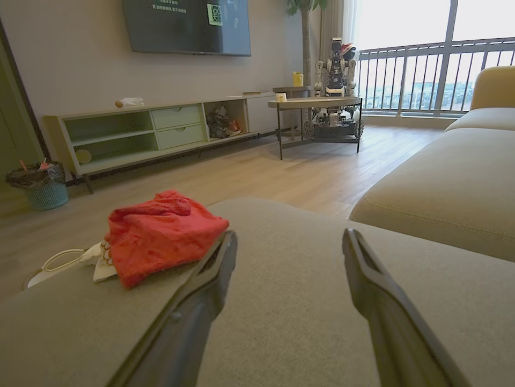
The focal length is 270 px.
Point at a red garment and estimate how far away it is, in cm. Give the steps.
Pixel: (166, 230)
Endpoints: (110, 253), (210, 212)
Apparent size = sqrt((210 - 110)**2 + (253 - 212)**2) = 108 px
True size ~ 14.6 cm
Distance from the camera = focal length * true size / apparent size = 270 * 14.6 / 108 = 36.5 cm
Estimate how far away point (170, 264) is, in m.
0.319
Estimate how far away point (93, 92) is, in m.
1.913
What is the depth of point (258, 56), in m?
2.973
